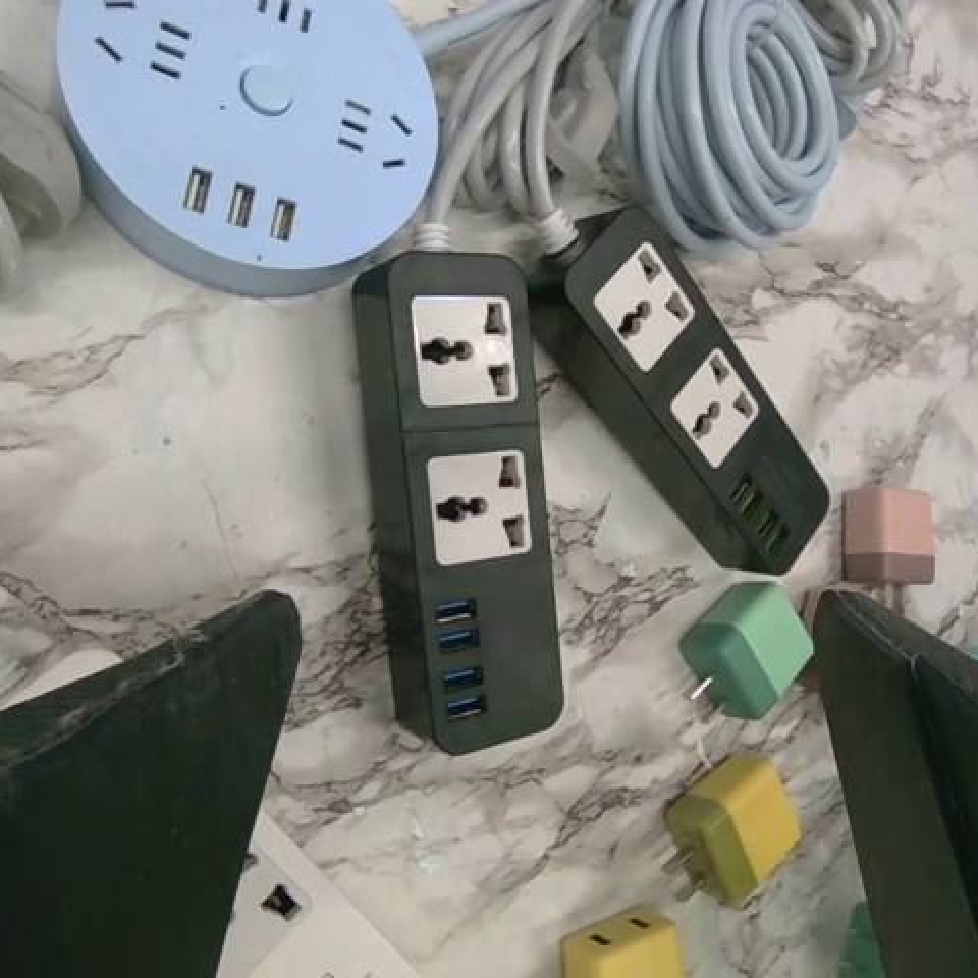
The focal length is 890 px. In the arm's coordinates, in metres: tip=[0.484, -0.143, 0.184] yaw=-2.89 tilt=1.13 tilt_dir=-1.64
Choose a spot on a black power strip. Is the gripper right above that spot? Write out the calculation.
Black power strip: at (441, 304)
Where the gripper would land: (294, 626)
Gap right in the picture ≈ 0.027 m
Gap up in the picture ≈ 0.098 m
Picture right, in the arm's axes = (cos(yaw), sin(yaw)) = (cos(-2.89), sin(-2.89)) = (-0.969, -0.249)
Picture up, in the arm's axes = (-sin(yaw), cos(yaw)) = (0.249, -0.969)
Move = gap right × picture right + gap up × picture up = 0.027 × (-0.969, -0.249) + 0.098 × (0.249, -0.969) = (-0.002, -0.102) m
Goal = tip + move = (0.484, -0.143) + (-0.002, -0.102) = (0.482, -0.245) m
Distance to move = √((-0.002)² + (-0.102)²) = 0.102 m
Lined up (within 0.02 m)? 0.102 ≥ 0.02, so no
